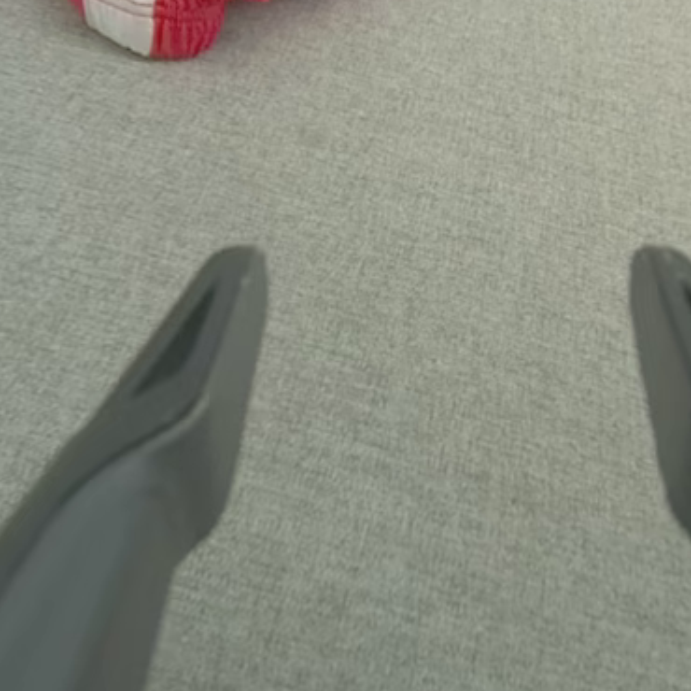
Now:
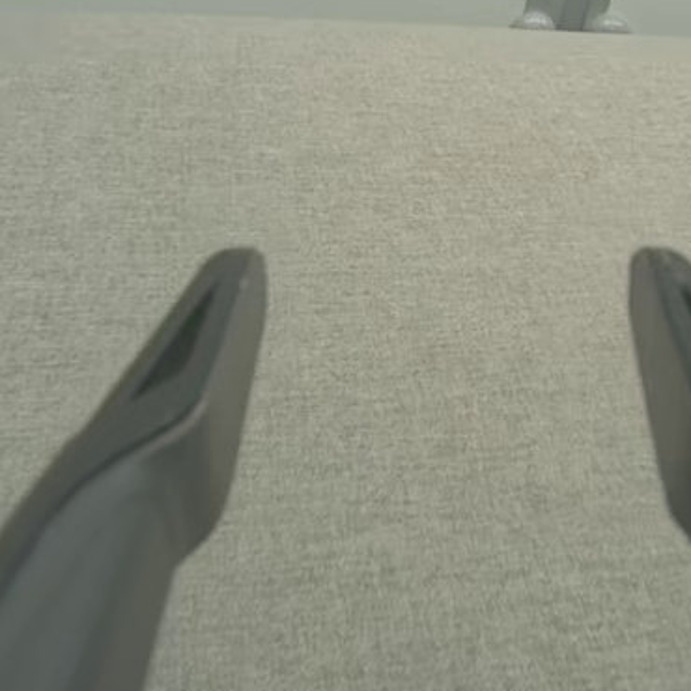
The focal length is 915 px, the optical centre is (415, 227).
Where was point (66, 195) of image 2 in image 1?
out of view
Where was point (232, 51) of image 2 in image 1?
out of view
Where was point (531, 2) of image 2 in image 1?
out of view
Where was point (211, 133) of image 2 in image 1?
out of view
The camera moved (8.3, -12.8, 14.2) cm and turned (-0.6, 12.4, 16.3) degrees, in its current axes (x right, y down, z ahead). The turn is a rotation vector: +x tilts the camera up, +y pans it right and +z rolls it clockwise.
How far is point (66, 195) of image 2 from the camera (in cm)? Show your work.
Same point in image 1: out of view, so can't triangulate
Depth by eye ≈ 26.5 cm
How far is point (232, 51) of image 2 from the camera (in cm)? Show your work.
Same point in image 1: out of view, so can't triangulate
Depth by eye ≈ 36.2 cm
